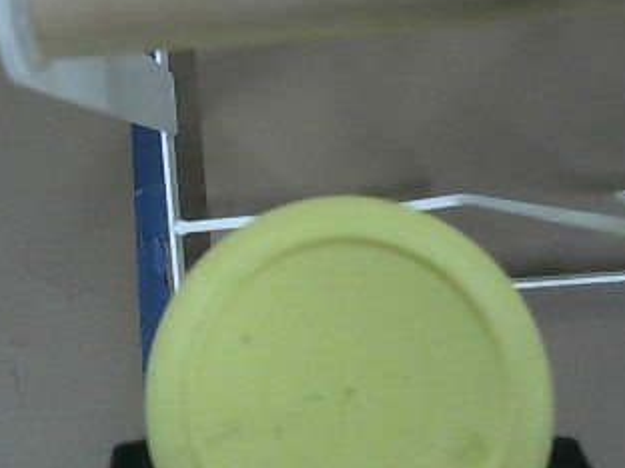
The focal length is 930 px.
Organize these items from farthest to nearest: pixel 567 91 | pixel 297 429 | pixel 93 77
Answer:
1. pixel 567 91
2. pixel 93 77
3. pixel 297 429

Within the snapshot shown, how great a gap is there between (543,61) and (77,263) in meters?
0.162

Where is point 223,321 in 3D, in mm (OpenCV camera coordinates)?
(-13, 13, 141)

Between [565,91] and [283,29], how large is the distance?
0.628ft

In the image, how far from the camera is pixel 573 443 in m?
0.153

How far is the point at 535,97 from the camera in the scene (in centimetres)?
29.5

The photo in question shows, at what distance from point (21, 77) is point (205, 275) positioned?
0.136ft

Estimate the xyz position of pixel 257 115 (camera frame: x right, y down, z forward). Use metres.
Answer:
(-0.018, -0.038, 0.295)

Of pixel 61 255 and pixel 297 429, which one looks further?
pixel 61 255

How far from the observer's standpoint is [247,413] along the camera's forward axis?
0.456 ft

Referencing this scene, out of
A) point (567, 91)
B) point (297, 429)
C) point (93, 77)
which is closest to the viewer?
point (297, 429)

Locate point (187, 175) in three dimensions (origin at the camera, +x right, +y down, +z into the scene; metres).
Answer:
(-0.040, -0.019, 0.295)

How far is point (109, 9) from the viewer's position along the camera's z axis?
12.1 centimetres

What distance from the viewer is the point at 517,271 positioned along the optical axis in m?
0.298

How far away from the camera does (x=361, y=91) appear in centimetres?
29.5

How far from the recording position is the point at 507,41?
0.966 feet

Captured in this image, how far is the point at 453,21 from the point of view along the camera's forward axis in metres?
0.125

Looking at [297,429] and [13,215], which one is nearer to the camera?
[297,429]

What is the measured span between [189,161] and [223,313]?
160 mm

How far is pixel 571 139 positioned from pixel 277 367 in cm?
18.5

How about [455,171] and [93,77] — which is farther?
[455,171]

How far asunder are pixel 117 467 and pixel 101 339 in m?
0.156

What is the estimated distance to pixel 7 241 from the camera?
0.297 meters
